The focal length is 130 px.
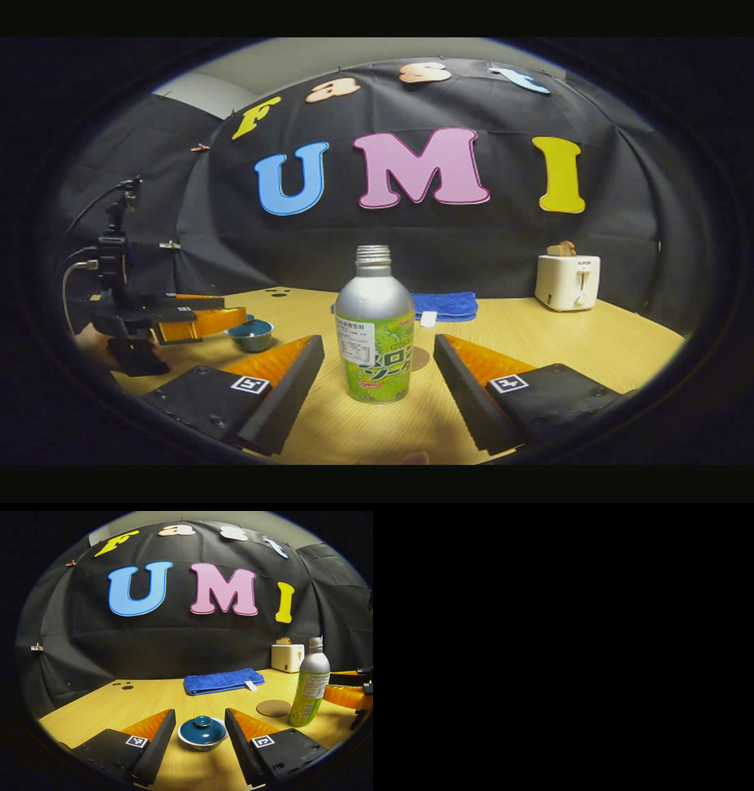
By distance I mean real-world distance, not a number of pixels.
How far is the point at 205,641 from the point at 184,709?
1.150 ft

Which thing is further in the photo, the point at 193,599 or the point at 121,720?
the point at 193,599

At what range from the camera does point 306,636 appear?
514 millimetres

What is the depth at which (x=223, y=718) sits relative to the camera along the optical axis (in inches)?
8.67

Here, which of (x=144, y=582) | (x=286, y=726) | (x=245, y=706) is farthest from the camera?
(x=144, y=582)

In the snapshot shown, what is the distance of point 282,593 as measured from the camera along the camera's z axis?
0.486m

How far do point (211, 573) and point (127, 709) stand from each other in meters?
0.699

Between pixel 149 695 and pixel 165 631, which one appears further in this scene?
pixel 165 631

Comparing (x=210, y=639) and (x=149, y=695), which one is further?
(x=210, y=639)

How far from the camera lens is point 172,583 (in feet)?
1.626

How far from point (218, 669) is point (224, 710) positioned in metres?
0.330

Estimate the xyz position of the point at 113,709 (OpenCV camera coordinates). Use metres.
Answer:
(-0.211, 0.180, 0.270)

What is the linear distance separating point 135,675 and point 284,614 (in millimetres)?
884

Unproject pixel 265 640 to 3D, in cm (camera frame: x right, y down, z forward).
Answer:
(40.6, -6.5, 55.1)

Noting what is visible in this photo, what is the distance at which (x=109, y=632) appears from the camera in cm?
51.6

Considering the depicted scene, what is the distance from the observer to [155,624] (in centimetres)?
52.5

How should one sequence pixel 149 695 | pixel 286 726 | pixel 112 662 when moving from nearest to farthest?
pixel 286 726 < pixel 149 695 < pixel 112 662

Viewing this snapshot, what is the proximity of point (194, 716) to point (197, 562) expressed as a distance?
28.32 inches

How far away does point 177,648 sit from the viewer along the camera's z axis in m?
0.548

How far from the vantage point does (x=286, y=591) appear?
479 mm

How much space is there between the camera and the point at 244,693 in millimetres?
331

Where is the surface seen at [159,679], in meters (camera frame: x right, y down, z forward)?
(-0.135, 0.158, 0.579)

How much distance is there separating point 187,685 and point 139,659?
277 millimetres
